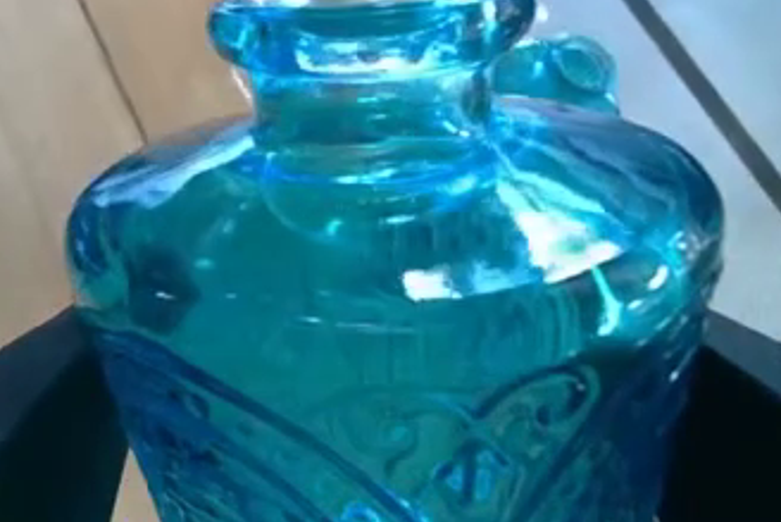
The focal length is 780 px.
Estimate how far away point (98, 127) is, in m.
0.54
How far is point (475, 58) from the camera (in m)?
0.07
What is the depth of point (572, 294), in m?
0.07
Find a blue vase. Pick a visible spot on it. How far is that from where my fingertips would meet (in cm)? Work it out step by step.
Where the fingertips would meet: pixel (370, 316), depth ~ 10.9 cm
Blue vase: pixel (401, 265), depth ~ 6.5 cm
Ahead = object depth - fingertip depth = 6.5 - 10.9 = -4.4 cm
Right of the fingertips ~ -0.2 cm
Down from the fingertips ~ -1.2 cm
Total distance = sqrt(ahead**2 + right**2 + down**2) = sqrt((-4.4)**2 + (-0.2)**2 + (-1.2)**2) = 4.6 cm
